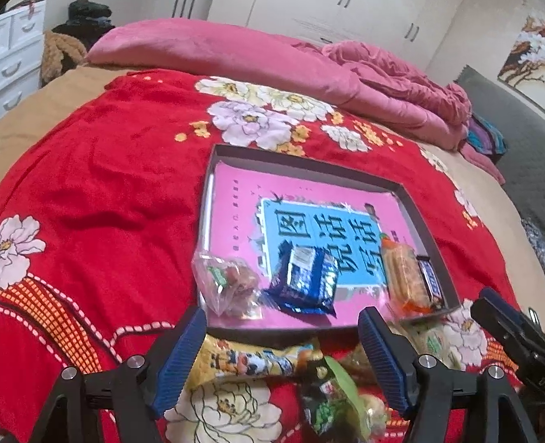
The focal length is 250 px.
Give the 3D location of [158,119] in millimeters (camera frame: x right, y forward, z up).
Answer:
(-181, 354, 164)

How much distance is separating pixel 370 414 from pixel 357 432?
0.018 meters

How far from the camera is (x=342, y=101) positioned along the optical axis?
25.40 inches

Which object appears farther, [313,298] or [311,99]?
[311,99]

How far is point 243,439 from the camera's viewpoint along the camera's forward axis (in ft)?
0.431

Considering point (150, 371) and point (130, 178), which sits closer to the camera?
point (150, 371)

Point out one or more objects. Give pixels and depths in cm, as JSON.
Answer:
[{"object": "dark green packet", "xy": [335, 406], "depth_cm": 14.7}, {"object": "rolled pink quilt", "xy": [290, 59], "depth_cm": 60.4}, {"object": "orange cracker pack", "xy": [407, 278], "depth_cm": 25.3}, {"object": "shallow dark box", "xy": [424, 239], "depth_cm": 32.5}, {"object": "blue packet", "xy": [306, 282], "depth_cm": 21.5}, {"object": "yellow cartoon packet", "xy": [244, 362], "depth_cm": 14.7}]

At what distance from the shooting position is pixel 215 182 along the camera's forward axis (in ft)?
0.958

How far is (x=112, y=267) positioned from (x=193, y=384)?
126mm

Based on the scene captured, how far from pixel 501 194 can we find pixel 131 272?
58.39 inches

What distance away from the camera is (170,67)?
0.523 metres

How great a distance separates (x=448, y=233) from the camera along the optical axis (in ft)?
1.222

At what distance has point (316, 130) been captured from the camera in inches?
17.01

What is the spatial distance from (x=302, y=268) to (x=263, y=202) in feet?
0.347

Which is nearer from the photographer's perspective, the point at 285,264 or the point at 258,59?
the point at 285,264

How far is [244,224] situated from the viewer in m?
0.271

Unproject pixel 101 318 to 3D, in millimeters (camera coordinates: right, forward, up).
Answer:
(-133, 153, -71)

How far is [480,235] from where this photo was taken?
413mm
